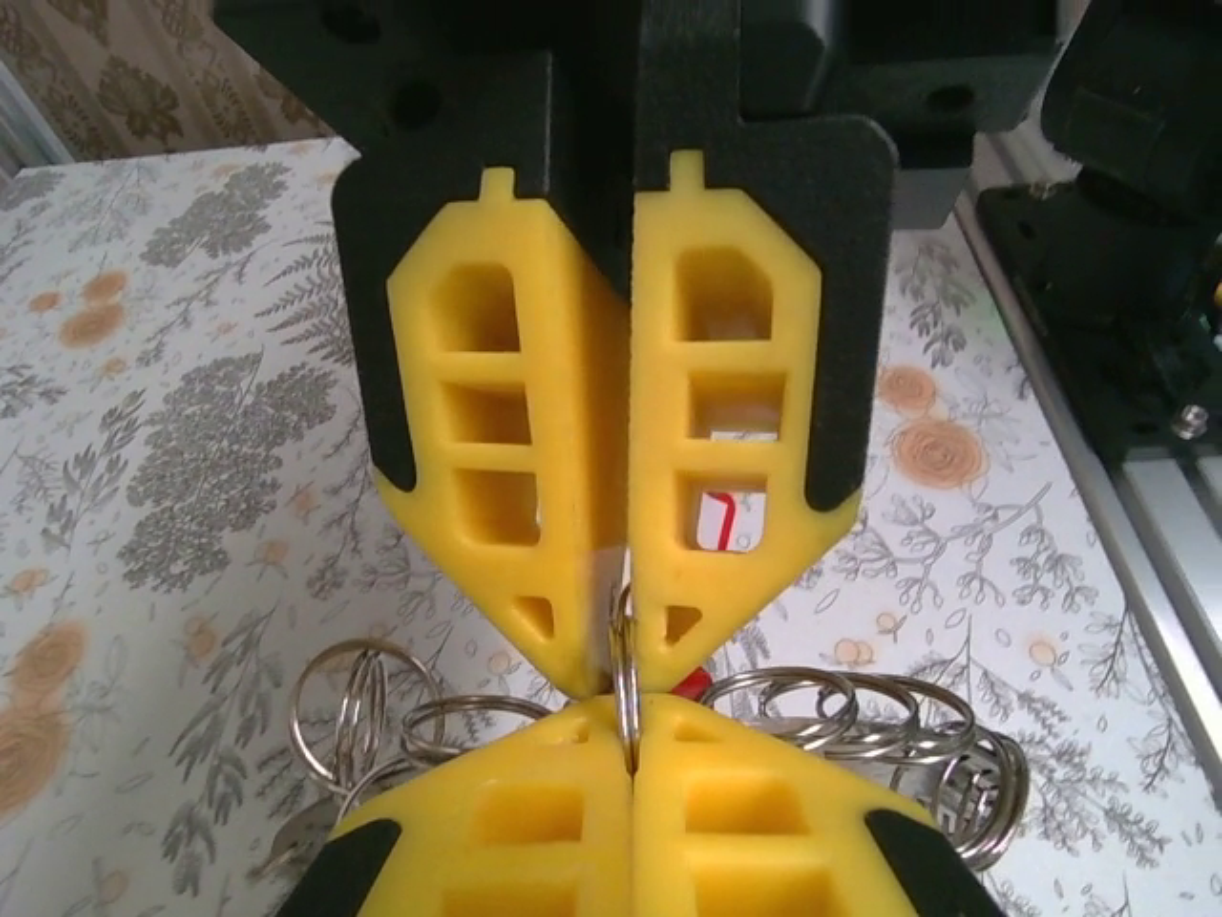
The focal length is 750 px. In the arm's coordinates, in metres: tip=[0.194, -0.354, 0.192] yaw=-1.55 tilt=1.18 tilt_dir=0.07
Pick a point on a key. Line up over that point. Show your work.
Key: pixel (298, 839)
Where the gripper would land: below the picture
Gap right in the picture ≈ -0.137 m
Gap up in the picture ≈ 0.035 m
Picture right, in the arm's axes = (cos(yaw), sin(yaw)) = (cos(-1.55), sin(-1.55)) = (0.021, -1.000)
Picture up, in the arm's axes = (-sin(yaw), cos(yaw)) = (1.000, 0.021)
Move = gap right · picture right + gap up · picture up = -0.137 · (0.021, -1.000) + 0.035 · (1.000, 0.021) = (0.032, 0.138) m
Goal = tip + move = (0.194, -0.354) + (0.032, 0.138) = (0.226, -0.216) m
Length of the move = √(0.032² + 0.138²) = 0.142 m
Lined up already (within 0.02 m)? 0.142 ≥ 0.02, so no
